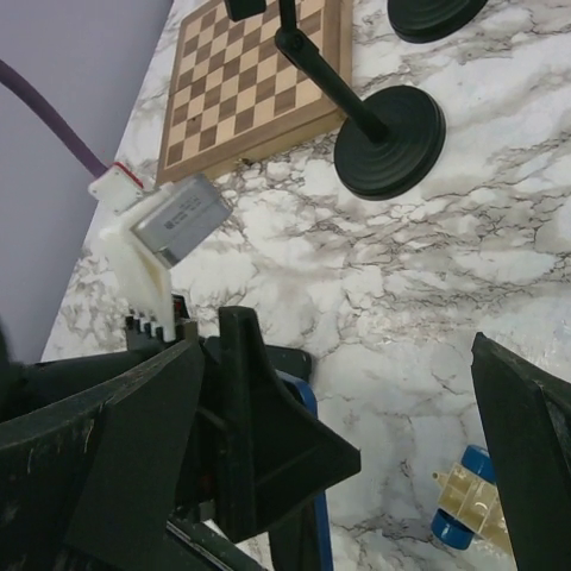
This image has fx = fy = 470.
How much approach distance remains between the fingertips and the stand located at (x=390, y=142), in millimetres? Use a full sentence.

Counting only the direction the gripper points, the stand located at (x=390, y=142) is ahead of the jaw tips by 290 millimetres.

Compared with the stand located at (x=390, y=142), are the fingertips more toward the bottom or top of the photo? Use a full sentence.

The fingertips are closer to the bottom edge than the stand located at (x=390, y=142).

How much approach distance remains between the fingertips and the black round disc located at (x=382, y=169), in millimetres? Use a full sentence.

Counting only the direction the gripper points, the black round disc located at (x=382, y=169) is ahead of the jaw tips by 270 millimetres.

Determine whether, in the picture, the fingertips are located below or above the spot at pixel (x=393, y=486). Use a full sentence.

In the picture, the fingertips are above the spot at pixel (x=393, y=486).

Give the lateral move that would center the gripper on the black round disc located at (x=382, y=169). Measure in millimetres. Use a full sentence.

The arm's lateral step to align the jaws with the black round disc located at (x=382, y=169) is 32 millimetres right.

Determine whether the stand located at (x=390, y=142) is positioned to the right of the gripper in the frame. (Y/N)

Y

